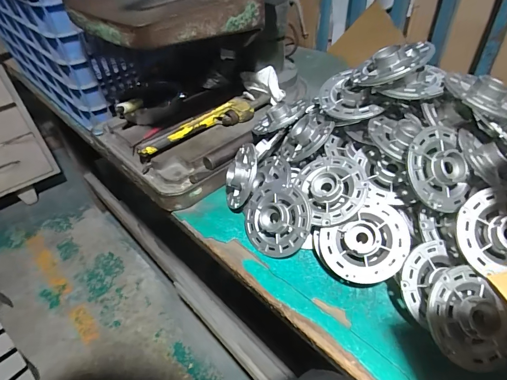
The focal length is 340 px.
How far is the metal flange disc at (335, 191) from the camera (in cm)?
48.6
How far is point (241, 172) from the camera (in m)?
0.547
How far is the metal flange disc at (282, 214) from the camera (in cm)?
49.8
